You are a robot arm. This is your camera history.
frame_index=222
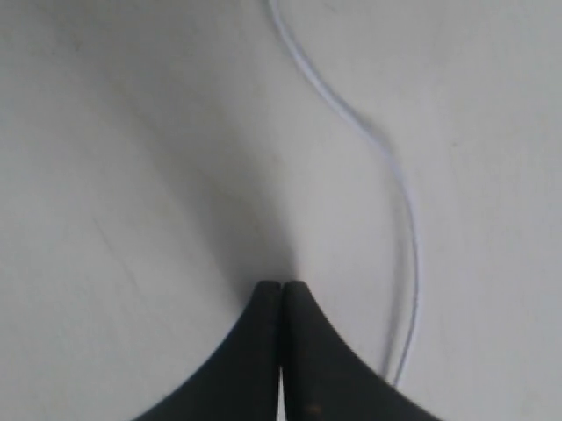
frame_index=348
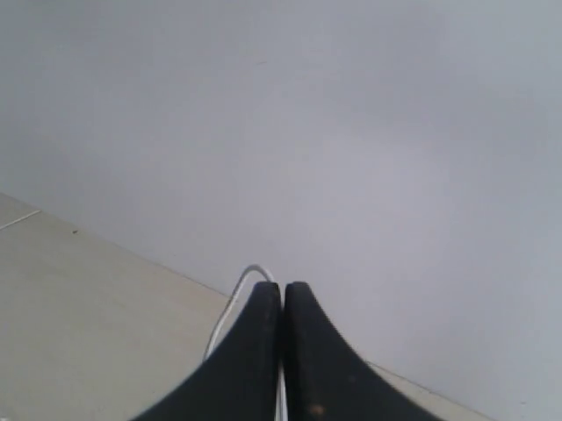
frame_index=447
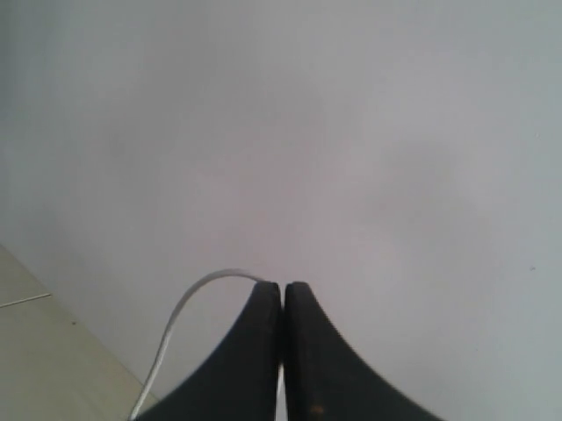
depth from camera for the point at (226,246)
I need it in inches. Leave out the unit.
26.4

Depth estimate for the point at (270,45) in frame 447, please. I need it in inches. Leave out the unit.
22.6

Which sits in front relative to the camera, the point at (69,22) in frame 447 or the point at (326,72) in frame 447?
point at (326,72) in frame 447

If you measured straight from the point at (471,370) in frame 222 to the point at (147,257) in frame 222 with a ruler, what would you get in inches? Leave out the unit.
4.1

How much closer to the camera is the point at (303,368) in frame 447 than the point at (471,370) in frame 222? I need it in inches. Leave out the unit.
2.4

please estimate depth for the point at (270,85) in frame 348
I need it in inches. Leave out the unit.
18.0

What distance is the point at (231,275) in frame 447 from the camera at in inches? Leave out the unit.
26.6

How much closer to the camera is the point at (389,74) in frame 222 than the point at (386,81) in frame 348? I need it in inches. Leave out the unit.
10.7

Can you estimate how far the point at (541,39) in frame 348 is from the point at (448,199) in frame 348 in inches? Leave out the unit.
6.1

